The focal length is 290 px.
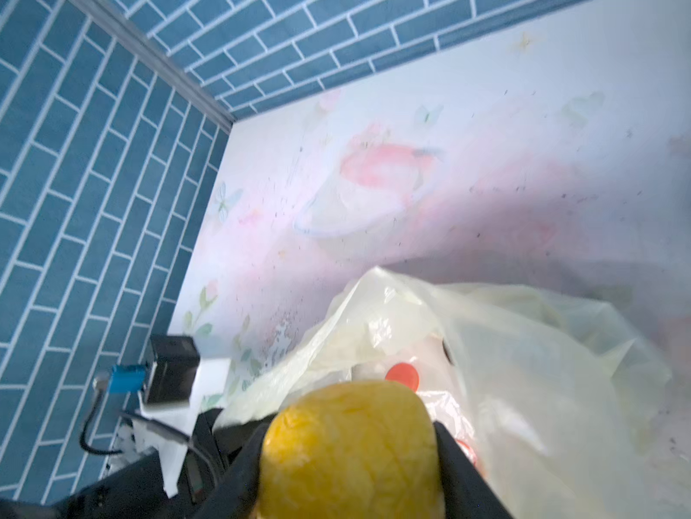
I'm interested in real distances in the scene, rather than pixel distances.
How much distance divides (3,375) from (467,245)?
2.471 ft

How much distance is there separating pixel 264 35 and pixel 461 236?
52.0cm

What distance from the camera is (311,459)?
0.224ft

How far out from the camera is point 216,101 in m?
0.766

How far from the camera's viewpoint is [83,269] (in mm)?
562

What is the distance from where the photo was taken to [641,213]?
0.954 feet

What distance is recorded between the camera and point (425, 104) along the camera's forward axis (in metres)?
0.474

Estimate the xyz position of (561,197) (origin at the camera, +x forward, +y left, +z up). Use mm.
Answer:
(332, -244, 66)

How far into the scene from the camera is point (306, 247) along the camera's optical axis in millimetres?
507

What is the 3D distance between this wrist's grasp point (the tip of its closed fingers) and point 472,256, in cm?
31.6

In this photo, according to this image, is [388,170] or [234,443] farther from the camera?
[388,170]

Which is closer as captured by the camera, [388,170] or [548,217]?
[548,217]

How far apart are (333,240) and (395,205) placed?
4.44 inches

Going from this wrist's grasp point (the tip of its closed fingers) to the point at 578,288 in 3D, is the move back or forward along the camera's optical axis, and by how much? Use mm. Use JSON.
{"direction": "forward", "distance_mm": 204}

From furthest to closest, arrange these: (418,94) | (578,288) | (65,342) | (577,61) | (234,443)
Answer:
(65,342), (418,94), (577,61), (578,288), (234,443)

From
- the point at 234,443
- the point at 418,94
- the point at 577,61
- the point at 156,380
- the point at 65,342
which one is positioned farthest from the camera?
the point at 65,342

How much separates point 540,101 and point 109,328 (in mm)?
835

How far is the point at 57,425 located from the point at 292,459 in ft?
2.432

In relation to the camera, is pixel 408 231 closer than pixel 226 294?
Yes

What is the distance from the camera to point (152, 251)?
666 mm

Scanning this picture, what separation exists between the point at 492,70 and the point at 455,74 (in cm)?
5.3

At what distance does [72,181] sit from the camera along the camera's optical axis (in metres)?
0.549

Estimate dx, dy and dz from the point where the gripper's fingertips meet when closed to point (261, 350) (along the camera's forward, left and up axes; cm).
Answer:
(39.1, 13.9, -9.0)

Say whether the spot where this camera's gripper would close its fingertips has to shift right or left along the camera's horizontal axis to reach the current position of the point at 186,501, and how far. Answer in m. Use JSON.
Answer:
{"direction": "left", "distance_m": 0.105}

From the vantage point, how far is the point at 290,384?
22.5 centimetres

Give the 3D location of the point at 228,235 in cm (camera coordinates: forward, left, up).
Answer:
(63.3, 25.2, 4.5)

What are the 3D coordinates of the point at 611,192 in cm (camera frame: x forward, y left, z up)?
(30.9, -28.1, 6.6)
